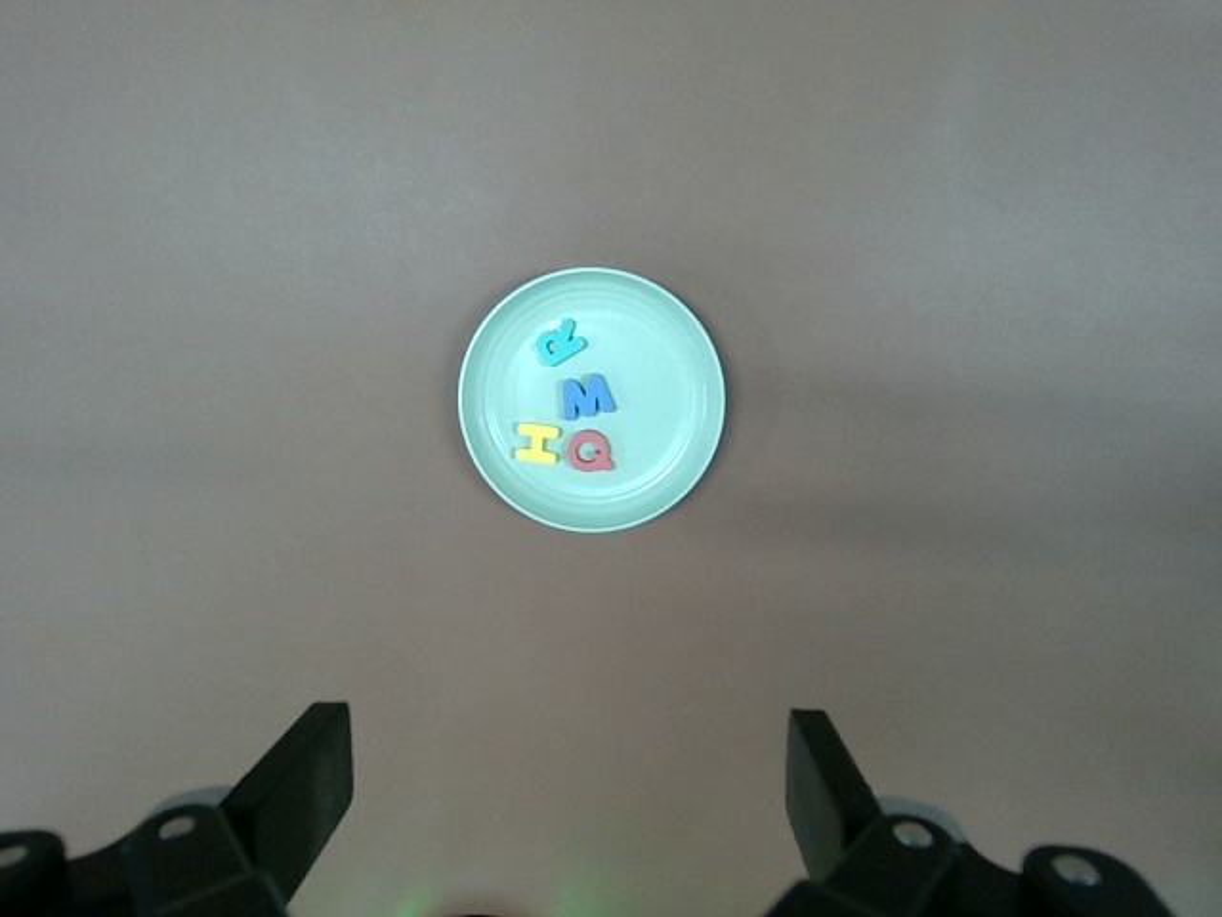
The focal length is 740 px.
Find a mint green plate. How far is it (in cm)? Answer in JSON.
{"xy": [646, 344], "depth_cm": 56.7}
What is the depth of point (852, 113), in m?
0.534
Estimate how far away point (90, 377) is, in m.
0.576
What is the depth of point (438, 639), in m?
0.627
